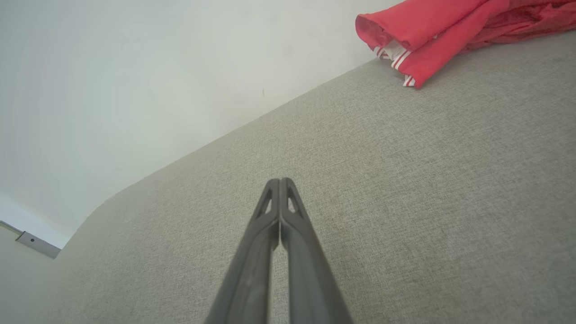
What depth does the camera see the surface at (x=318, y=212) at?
Approximately 19 centimetres.
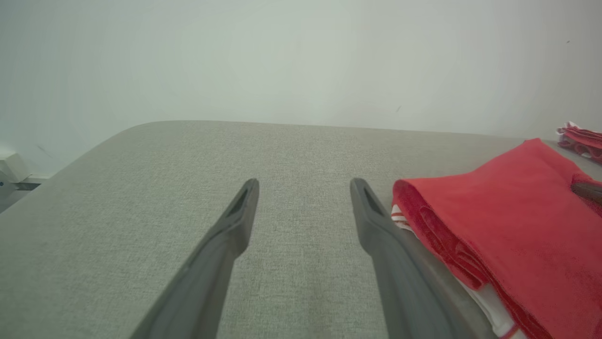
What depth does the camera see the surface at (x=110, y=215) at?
Approximately 23 centimetres.
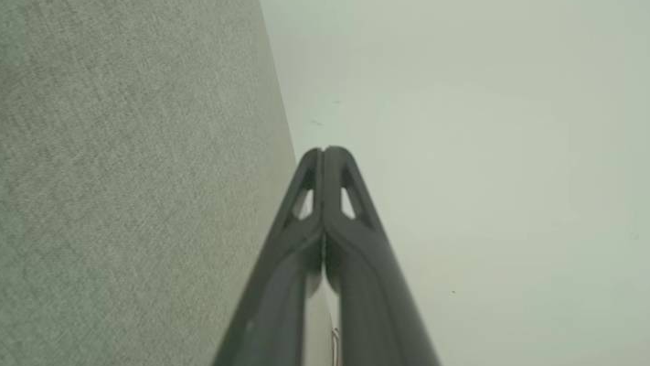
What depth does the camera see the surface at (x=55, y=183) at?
Approximately 17 centimetres.
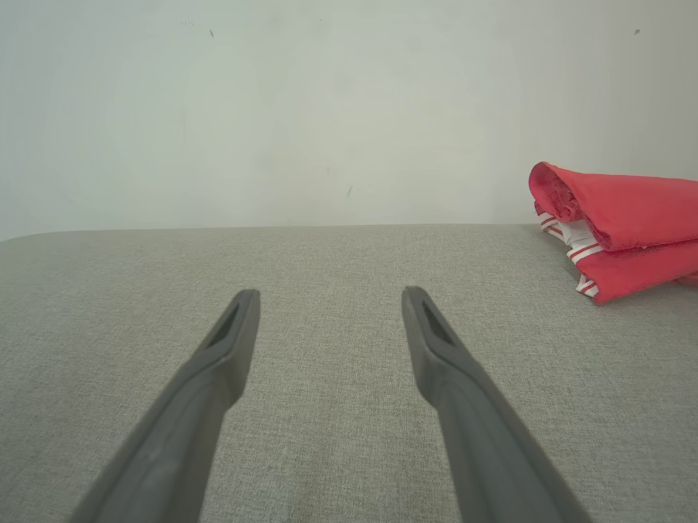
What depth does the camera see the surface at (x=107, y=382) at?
Approximately 23 centimetres.
